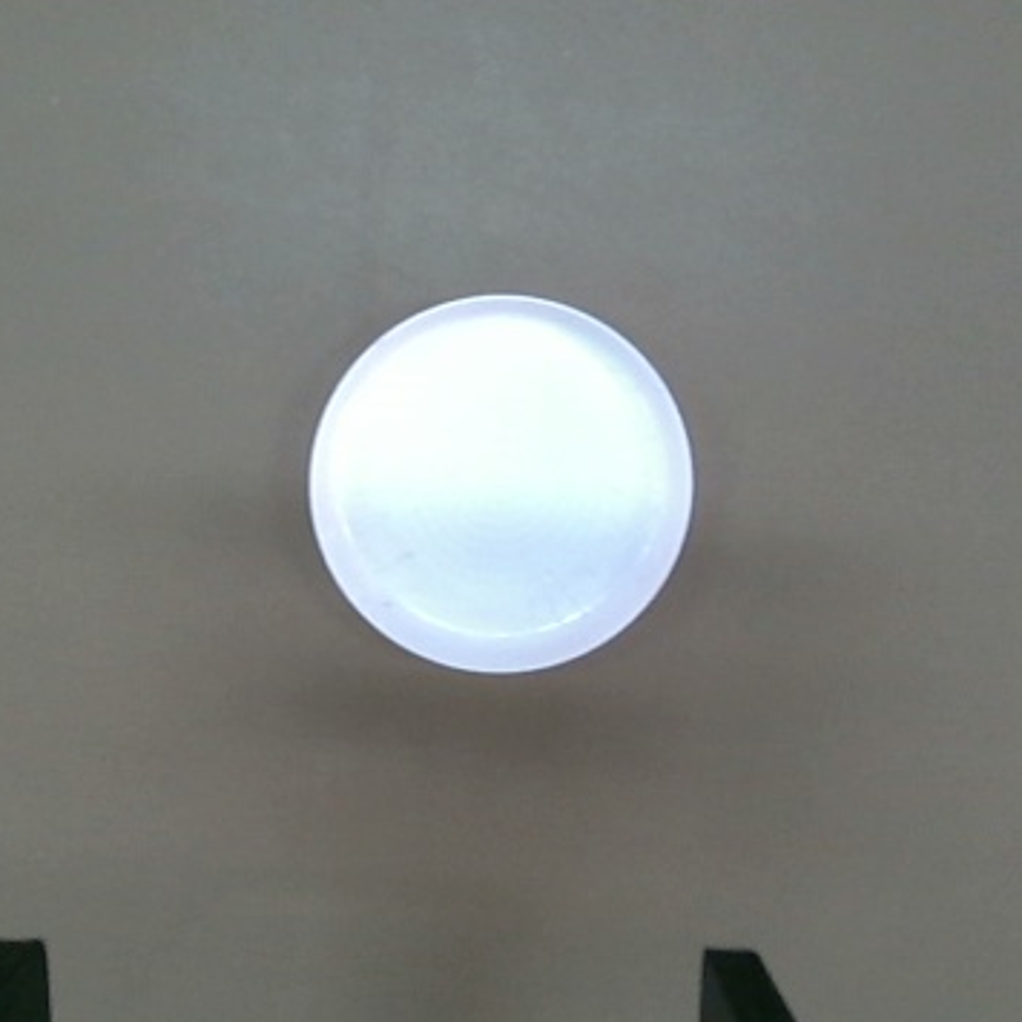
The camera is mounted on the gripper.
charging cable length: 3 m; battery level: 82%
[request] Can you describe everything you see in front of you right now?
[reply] A round, white, dish-like object with a raised rim sits near the middle of a plain grey-brown surface. Two dark shapes, probably the tips of my gripper, poke in at the bottom left and bottom right. Nothing else is in view.
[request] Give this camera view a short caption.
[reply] Round white object on plain surface
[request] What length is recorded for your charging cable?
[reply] The charging cable is recorded as 3 m long.
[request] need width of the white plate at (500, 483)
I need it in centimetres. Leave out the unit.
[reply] 18.8
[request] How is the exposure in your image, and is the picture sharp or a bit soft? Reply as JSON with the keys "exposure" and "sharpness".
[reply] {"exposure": "overexposed on the bright round object, dim on the surface around it", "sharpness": "a bit soft"}
